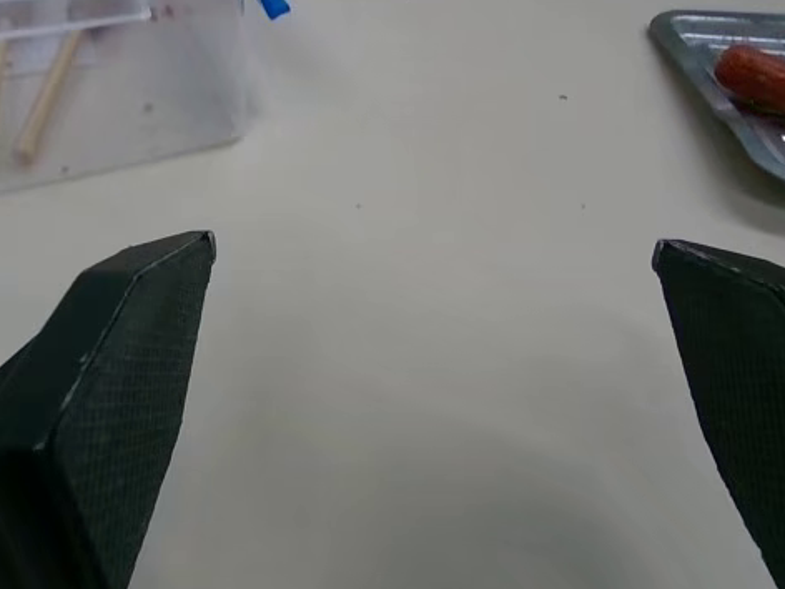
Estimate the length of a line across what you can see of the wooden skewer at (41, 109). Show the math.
Physical size ~ 3.9 cm
Edge pixels: (21, 162), (72, 32)
Size in the image = sqrt((72 - 21)**2 + (162 - 32)**2) = 140 px
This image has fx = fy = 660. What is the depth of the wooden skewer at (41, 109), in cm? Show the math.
Depth = focal length * physical size / size in the image = 660 * 3.9 / 140 = 18.4 cm
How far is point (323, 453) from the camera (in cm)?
11.5
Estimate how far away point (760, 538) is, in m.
0.07
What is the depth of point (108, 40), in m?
0.18
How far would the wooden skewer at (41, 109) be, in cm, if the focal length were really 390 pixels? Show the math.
Depth = focal length * physical size / size in the image = 390 * 3.9 / 140 = 10.9 cm
